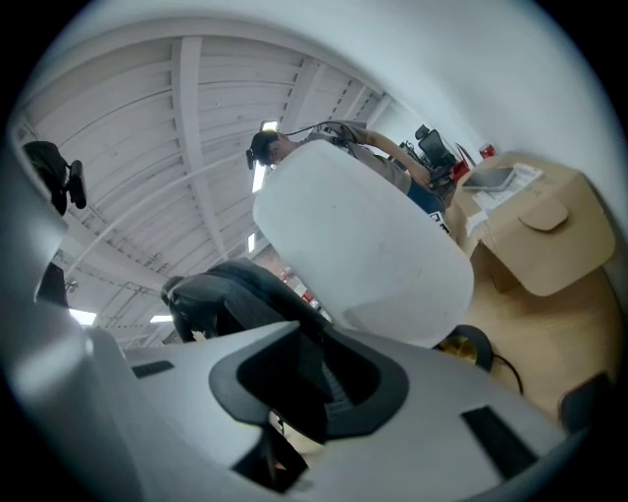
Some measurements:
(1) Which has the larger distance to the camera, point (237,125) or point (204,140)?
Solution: point (237,125)
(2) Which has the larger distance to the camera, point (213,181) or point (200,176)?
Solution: point (213,181)
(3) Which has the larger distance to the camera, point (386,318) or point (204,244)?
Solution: point (204,244)
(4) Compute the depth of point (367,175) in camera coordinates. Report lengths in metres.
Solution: 0.09 m
